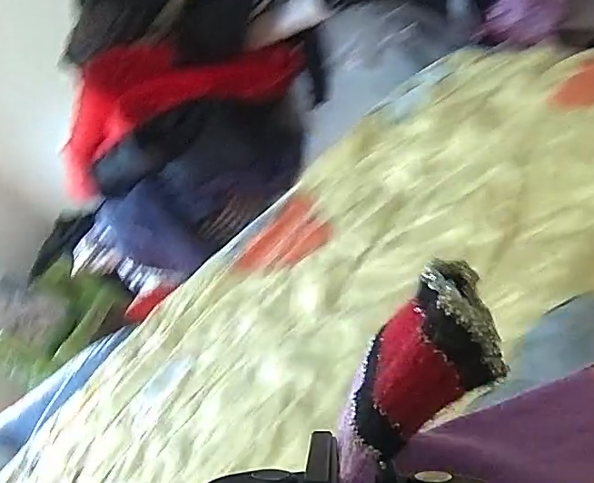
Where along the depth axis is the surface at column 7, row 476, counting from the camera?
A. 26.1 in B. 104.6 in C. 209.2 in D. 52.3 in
A
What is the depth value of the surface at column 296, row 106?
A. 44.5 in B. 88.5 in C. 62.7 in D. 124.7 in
C
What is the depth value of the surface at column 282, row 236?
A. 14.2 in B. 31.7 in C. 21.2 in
C
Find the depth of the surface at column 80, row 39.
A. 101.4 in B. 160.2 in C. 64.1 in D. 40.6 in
C
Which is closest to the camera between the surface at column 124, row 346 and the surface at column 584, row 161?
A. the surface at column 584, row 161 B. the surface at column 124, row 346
A
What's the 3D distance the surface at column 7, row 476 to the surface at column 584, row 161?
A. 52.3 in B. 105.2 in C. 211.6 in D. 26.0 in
D
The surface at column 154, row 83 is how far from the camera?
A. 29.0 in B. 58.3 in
B
